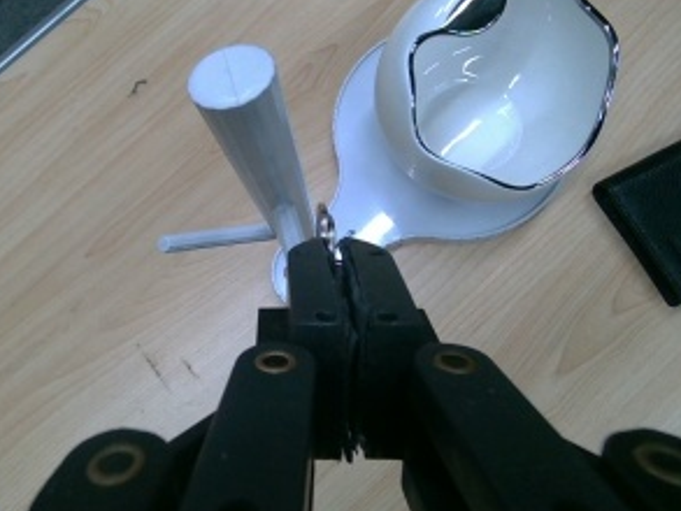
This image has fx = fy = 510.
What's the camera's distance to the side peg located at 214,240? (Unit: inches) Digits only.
8.0

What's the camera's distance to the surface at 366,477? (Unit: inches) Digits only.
13.1

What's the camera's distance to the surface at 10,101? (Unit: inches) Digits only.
15.3

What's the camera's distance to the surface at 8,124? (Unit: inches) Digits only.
15.2

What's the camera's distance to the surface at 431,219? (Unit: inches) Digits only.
14.0

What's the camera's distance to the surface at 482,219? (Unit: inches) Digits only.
14.0

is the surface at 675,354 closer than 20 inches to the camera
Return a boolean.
true

